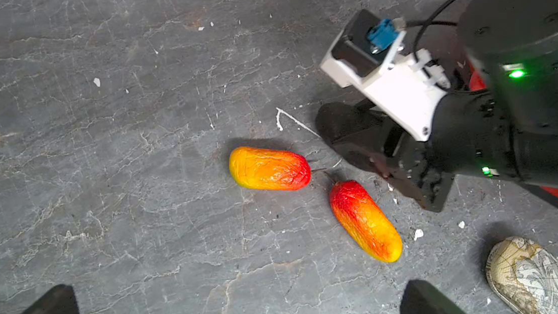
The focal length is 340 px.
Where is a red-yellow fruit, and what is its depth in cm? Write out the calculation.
Position in the image: (360, 216)
Opposite edges: (350, 234), (381, 210)
Size in pixels = √((381 − 350)² + (234 − 210)²) = 39 px
True size ≈ 3.8 cm
Depth = focal length × true size / size in pixels = 340 × 3.8 / 39 = 33.1 cm
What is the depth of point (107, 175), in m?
0.346
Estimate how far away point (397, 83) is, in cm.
25.1
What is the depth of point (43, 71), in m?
0.367
